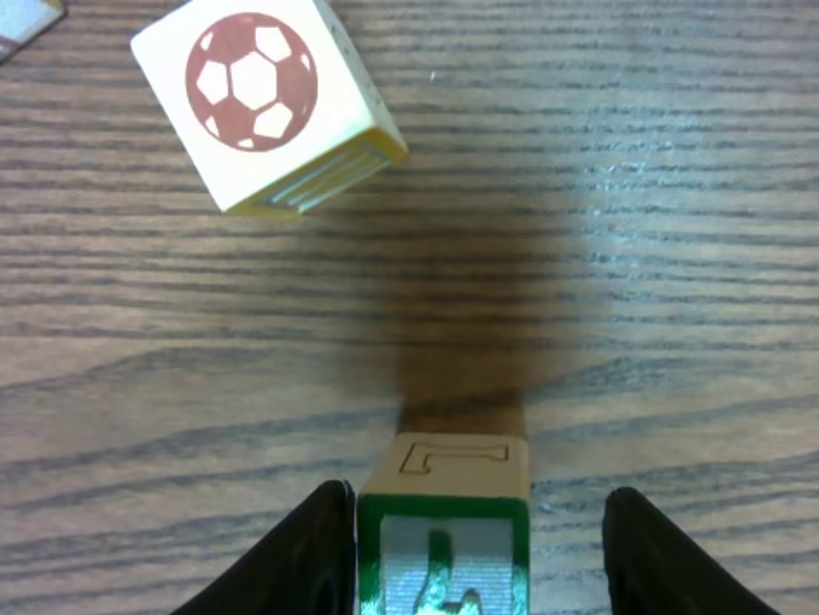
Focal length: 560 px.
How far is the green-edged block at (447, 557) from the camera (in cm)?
8.6
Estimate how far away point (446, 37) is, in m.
0.114
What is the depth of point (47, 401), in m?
0.126
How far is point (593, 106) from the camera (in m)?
0.115
